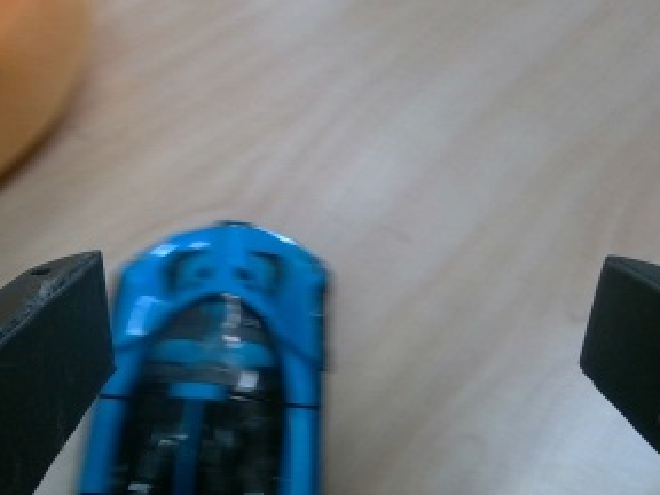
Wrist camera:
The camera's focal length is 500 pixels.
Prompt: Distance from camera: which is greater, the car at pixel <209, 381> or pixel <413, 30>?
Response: Pixel <413, 30> sits farther back.

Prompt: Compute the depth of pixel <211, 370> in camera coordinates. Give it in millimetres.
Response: Roughly 132 millimetres from the viewpoint.

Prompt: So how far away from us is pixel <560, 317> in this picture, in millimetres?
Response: Pixel <560, 317> sits about 172 millimetres away.

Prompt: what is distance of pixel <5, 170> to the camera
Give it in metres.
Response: It's 0.195 metres away.

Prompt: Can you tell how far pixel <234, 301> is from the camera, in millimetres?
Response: It's 144 millimetres away.

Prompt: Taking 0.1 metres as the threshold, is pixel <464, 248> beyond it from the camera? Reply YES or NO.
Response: YES

